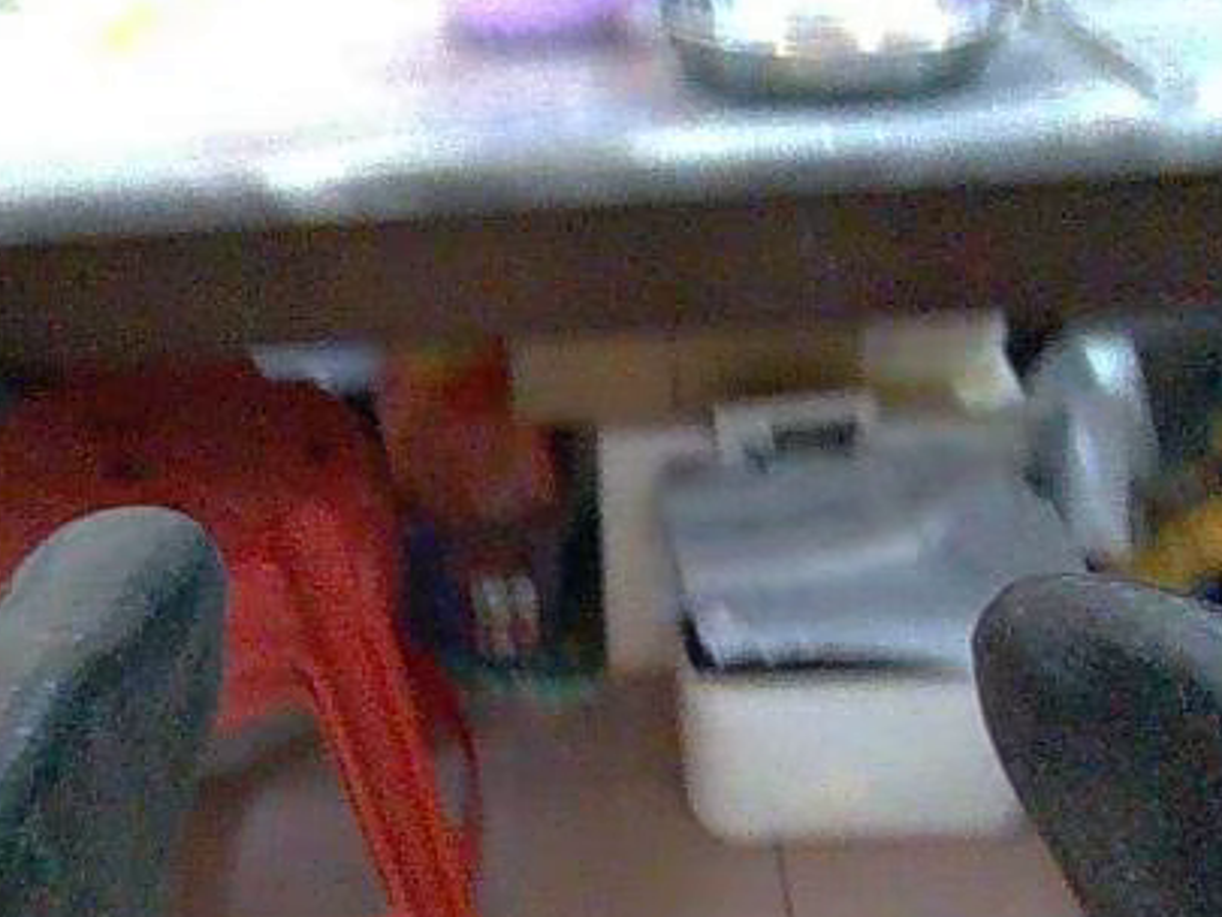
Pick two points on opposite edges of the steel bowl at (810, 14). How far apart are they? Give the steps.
Physical span ~ 14.3 cm
Edge pixels: (665, 19), (1018, 8)
Span in pixels = sqrt((1018 - 665)**2 + (19 - 8)**2) = 353 px
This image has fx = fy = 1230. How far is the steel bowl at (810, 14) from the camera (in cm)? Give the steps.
Distance = focal length * physical span / span in pixels = 1230 * 14.3 / 353 = 49.8 cm
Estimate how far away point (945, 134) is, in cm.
44.0
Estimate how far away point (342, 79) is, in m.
0.537
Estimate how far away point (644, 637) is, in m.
1.166
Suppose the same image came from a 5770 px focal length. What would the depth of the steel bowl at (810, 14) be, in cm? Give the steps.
Distance = focal length * physical span / span in pixels = 5770 * 14.3 / 353 = 233.7 cm
